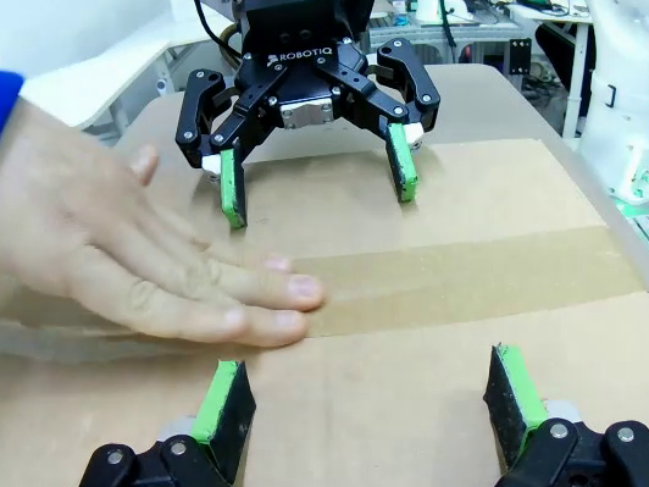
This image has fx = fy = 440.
<question>Is the tape near (x=481, y=275) or the point at (x=216, y=455) the nearer one? Use a full sentence.</question>
<answer>Between the tape near (x=481, y=275) and the point at (x=216, y=455), the lens is nearest to the point at (x=216, y=455).</answer>
<question>In terms of distance to the camera, which is greater: the point at (x=253, y=430) or the point at (x=393, y=28)? Use a full sentence.</question>
<answer>As for the point at (x=253, y=430) and the point at (x=393, y=28), the farther away is the point at (x=393, y=28).</answer>
<question>How long would a straight line from the point at (x=393, y=28) to the tape near (x=481, y=275) be? Measure in mm. Use a full sentence.</question>
<answer>Taking depth into account, the point at (x=393, y=28) and the tape near (x=481, y=275) are 1443 millimetres apart.</answer>
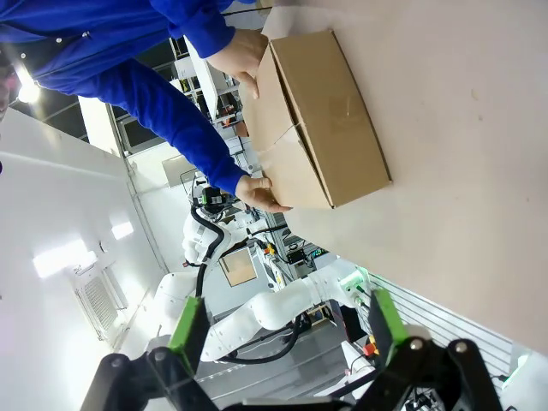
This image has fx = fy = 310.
<question>Is the point at (x=305, y=128) or the point at (x=208, y=87) the nearer one? Use a full sentence.</question>
<answer>Between the point at (x=305, y=128) and the point at (x=208, y=87), the lens is nearest to the point at (x=305, y=128).</answer>
<question>In terms of distance to the camera, which is greater: the point at (x=286, y=290) or the box near (x=330, y=121)? Use a full sentence.</question>
<answer>As for the point at (x=286, y=290) and the box near (x=330, y=121), the farther away is the point at (x=286, y=290).</answer>
<question>How long would a straight line from the box near (x=330, y=121) to the point at (x=9, y=239) be? Measure in mm. Use a full sentence.</question>
<answer>Taking depth into account, the box near (x=330, y=121) and the point at (x=9, y=239) are 2413 millimetres apart.</answer>
